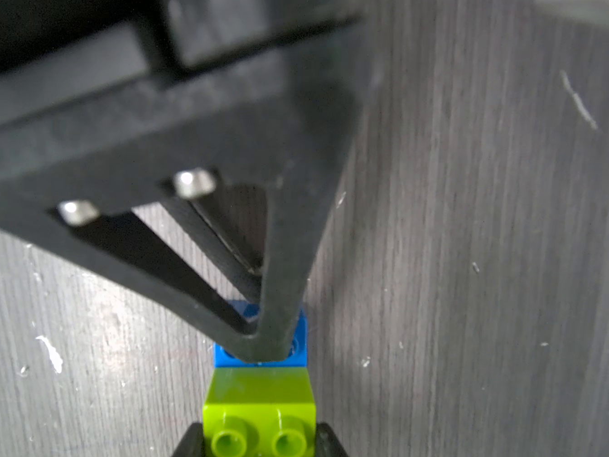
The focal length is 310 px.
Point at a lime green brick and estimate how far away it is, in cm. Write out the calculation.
Position in the image: (260, 407)
Endpoints: (203, 414), (315, 414)
Span in the image = 315 − 203 = 112 px
Physical span ≈ 3.2 cm
Depth = focal length × physical span ÷ span in the image = 310 × 3.2 ÷ 112 = 8.9 cm
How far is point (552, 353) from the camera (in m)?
0.12
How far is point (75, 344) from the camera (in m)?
0.12
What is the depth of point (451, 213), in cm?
11.1
